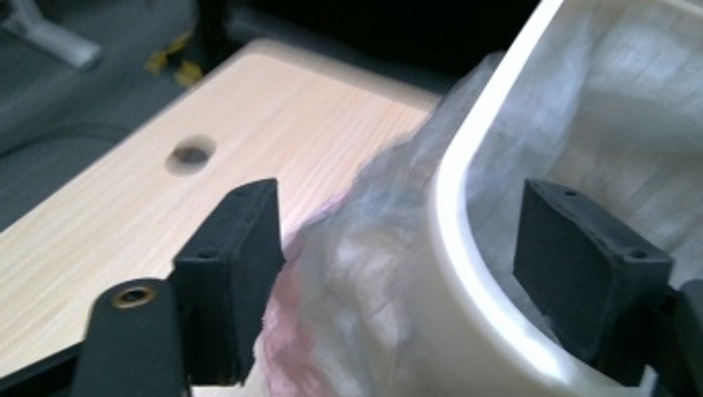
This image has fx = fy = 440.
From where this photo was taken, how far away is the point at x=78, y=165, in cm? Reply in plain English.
The range from the camera to the point at x=78, y=165 is 135.7 centimeters.
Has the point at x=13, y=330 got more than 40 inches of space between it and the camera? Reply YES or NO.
NO
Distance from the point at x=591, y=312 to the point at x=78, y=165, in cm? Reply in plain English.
Straight-line distance, the point at x=78, y=165 to the point at x=591, y=312: 155.5 centimeters.
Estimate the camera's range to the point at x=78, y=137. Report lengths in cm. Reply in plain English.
Seen from the camera, the point at x=78, y=137 lies at a depth of 143.8 centimeters.
